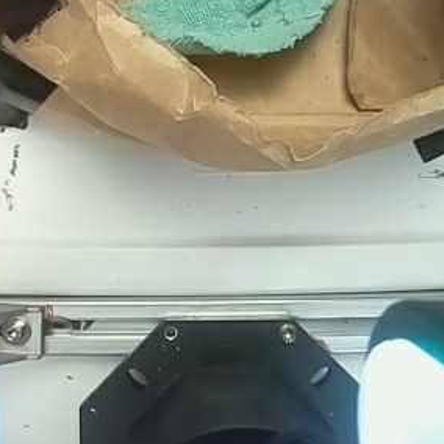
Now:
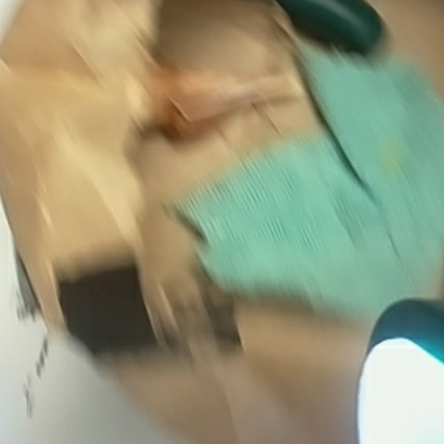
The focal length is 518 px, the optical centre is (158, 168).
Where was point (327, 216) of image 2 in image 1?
[228, 10]
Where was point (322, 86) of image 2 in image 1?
out of view
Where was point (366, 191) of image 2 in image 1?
out of view
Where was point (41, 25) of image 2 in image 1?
out of view
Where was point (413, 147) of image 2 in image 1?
out of view
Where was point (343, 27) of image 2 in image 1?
out of view
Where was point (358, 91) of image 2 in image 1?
out of view
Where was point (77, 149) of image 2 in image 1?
out of view
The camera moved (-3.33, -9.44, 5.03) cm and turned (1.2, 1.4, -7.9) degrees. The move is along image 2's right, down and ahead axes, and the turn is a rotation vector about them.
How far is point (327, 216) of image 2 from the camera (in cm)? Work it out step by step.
Match in image 1: (228, 10)
Lens distortion: small
Without the rotation = (228, 10) rotated by (-1.2, -1.4, 7.9) degrees = (235, 32)
Disparity in y = 32 − 216 = -184 px
Pixels from centre = 32 − 168 = -136 px
Depth = (focal length × move down − pixels from centre × move ahead) / disparity = (518 × (-9.44) − (-136) × 5.03) / (-184) = (-4889.92 − (-684.08)) / (-184) = -4205.84 / (-184) = 22.9 cm
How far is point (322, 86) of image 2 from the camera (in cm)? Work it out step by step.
Match in image 1: out of view, so can't triangulate
Estimated depth ≈ 23.4 cm
